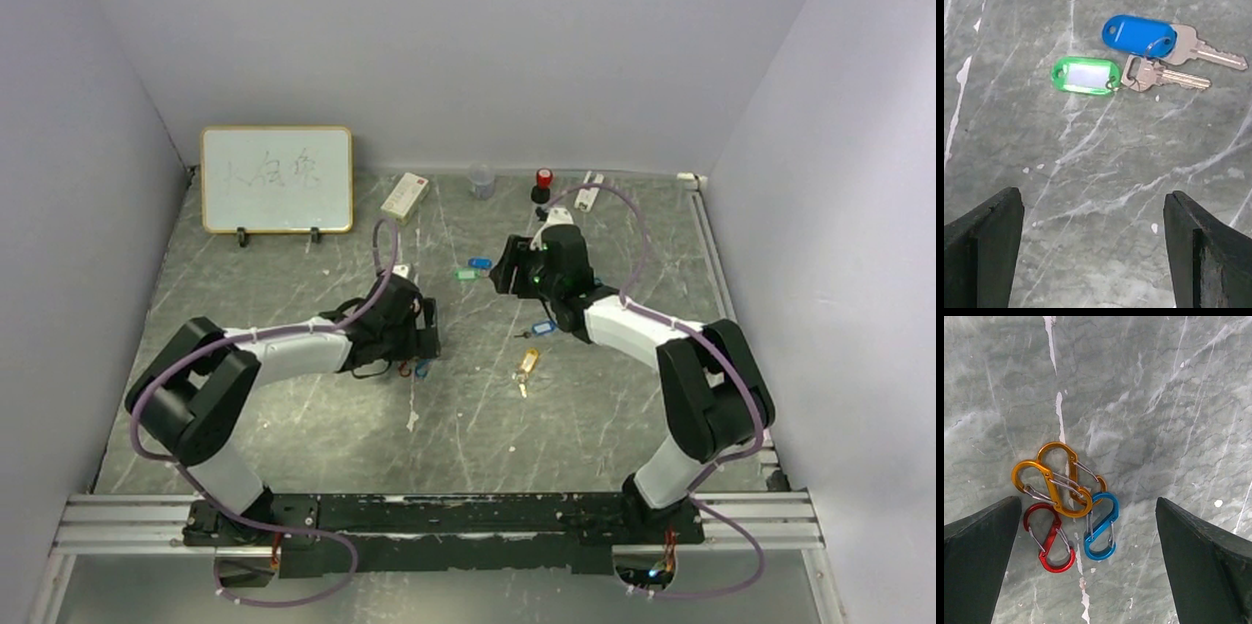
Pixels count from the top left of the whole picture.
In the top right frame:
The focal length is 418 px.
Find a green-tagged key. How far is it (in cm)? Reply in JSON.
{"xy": [1087, 74], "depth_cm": 26.2}
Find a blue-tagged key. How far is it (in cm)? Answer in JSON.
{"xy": [1138, 35], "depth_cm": 25.0}
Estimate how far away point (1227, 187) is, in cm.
22.5
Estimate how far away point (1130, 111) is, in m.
0.251
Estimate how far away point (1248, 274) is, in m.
0.068
